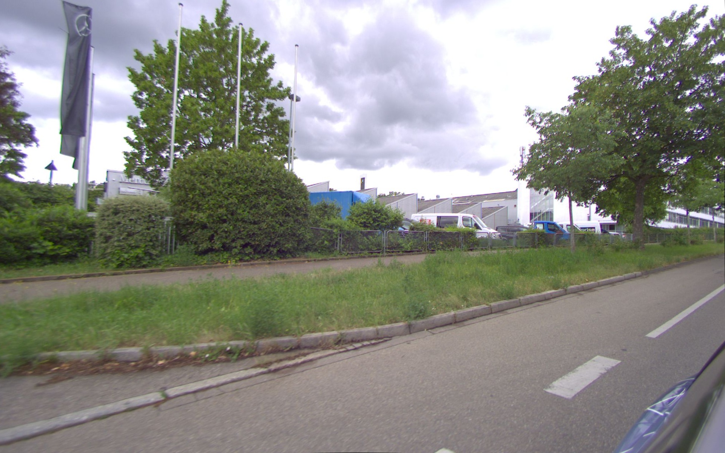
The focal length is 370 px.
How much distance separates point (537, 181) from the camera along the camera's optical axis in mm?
13095

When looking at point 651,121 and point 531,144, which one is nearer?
point 531,144

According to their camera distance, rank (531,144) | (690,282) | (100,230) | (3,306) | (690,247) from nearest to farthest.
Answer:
(3,306)
(100,230)
(690,282)
(531,144)
(690,247)

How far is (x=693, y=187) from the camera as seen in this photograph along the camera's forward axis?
2188cm

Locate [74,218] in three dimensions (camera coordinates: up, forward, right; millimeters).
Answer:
(93, 9518, -7181)

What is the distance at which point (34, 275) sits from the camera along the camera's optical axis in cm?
784

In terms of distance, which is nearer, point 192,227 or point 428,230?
point 192,227

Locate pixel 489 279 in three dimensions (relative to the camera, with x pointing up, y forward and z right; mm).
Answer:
(-1153, 7817, 2752)

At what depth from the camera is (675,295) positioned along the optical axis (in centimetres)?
818

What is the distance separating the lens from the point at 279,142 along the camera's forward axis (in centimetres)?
1962

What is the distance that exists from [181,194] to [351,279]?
5535 millimetres

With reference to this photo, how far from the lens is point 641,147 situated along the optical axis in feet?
55.4

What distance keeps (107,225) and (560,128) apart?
47.6 feet

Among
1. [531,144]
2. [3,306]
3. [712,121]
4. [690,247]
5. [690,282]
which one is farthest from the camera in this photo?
[690,247]

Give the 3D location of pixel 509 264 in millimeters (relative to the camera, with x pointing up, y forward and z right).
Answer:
(-1002, 9339, 3788)

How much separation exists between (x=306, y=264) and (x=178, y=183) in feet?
13.6

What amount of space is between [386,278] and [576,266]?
6437 millimetres

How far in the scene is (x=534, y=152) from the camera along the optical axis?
14.4m

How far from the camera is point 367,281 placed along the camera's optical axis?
7806 millimetres

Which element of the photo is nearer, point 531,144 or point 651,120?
point 531,144

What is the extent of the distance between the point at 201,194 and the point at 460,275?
23.1ft

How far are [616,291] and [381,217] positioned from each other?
8.16 metres

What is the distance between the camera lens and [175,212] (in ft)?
35.1
